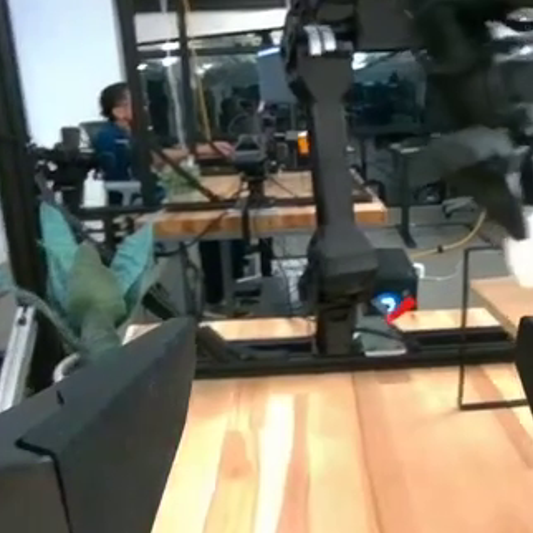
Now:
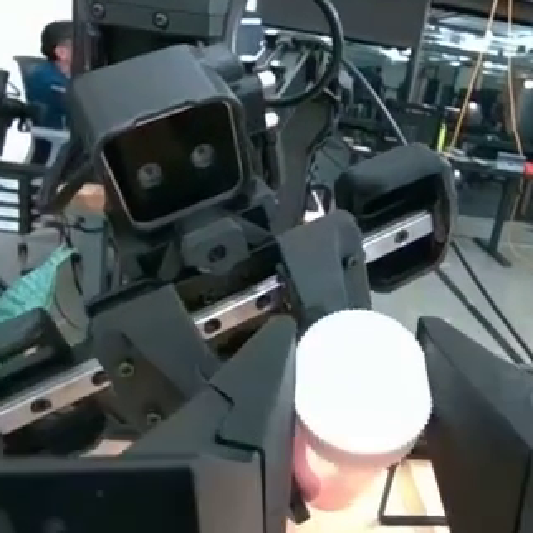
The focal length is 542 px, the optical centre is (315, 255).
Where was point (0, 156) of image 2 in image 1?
[83, 204]
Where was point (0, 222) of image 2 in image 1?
hidden
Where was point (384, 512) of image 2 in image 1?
[463, 400]
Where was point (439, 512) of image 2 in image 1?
[514, 399]
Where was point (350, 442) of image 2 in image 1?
moved
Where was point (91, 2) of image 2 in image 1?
moved
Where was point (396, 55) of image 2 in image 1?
hidden
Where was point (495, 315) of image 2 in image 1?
out of view
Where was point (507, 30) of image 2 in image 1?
out of view
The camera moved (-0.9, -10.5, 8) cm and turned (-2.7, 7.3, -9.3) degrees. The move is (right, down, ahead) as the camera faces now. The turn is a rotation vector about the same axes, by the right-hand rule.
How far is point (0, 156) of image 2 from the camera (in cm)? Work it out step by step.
In image 1: (83, 204)
Lens distortion: small
Corrected for the turn = (83, 204) rotated by (2.7, -7.3, 9.3) degrees = (9, 128)
Shift in y = 128 − 156 = -28 px
Pixels from centre = 128 − 255 = -127 px
Depth = (focal length × move down − pixels from centre × move ahead) ÷ shift = (542 × (-10.5) − (-127) × 8) ÷ (-28) = (-5691 − (-1016)) ÷ (-28) = -4675 ÷ (-28) = 167.0 cm
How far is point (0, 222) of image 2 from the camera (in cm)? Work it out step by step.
In image 1: hidden, so can't triangulate
Depth ≈ 164.7 cm
